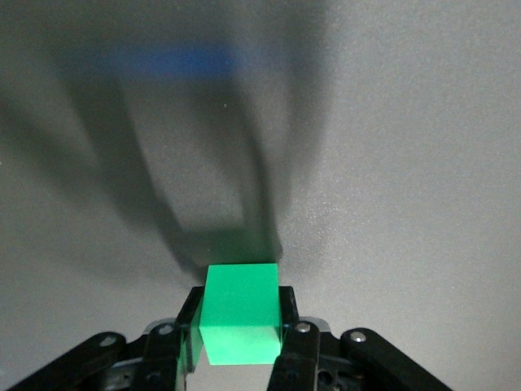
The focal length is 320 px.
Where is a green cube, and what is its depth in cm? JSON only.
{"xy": [238, 314], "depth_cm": 13.6}
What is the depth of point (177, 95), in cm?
10.6
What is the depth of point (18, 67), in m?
0.098
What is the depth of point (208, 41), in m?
0.096
